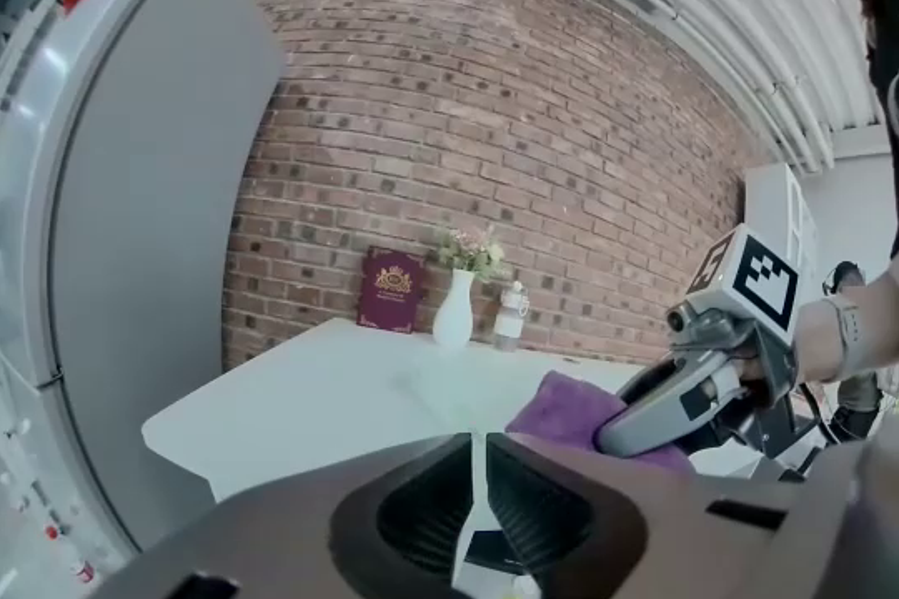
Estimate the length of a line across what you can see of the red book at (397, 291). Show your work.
Actual size ≈ 16.1 cm
Edge pixels: (362, 285), (420, 295)
Apparent size = √((420 - 362)² + (295 - 285)²) = 59 px
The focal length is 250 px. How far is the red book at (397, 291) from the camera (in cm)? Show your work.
Distance = focal length × actual size / apparent size = 250 × 16.1 / 59 = 68.2 cm
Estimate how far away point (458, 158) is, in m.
0.69
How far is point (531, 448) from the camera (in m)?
0.09
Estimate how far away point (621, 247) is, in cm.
85.1
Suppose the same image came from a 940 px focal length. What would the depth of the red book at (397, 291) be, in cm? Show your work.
Distance = focal length × actual size / apparent size = 940 × 16.1 / 59 = 256.5 cm
